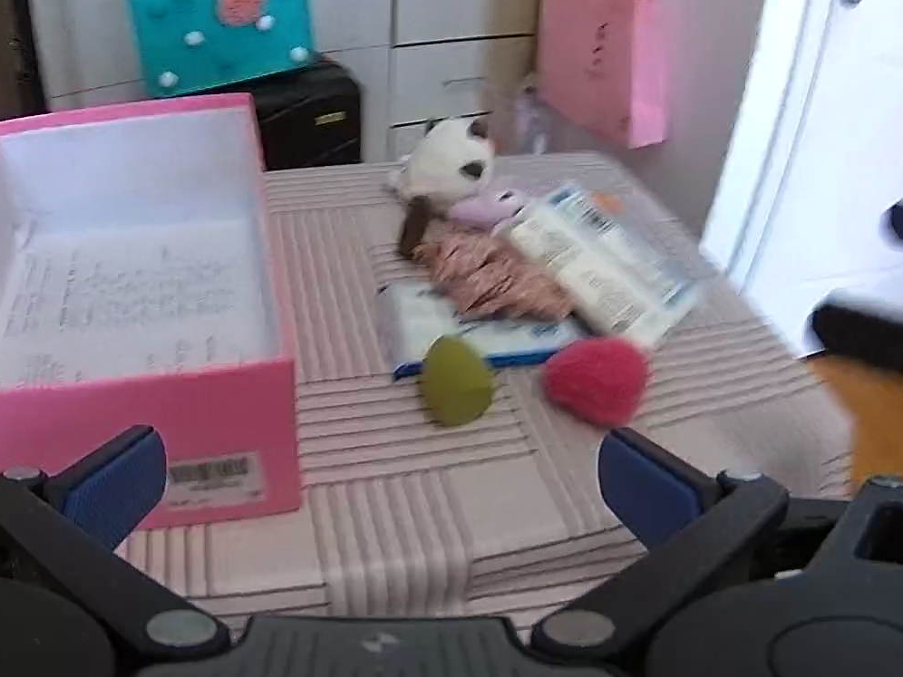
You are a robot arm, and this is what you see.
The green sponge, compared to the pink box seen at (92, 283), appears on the right side in the image.
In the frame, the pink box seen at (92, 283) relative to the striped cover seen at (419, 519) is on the left.
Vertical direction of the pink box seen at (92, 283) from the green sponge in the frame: up
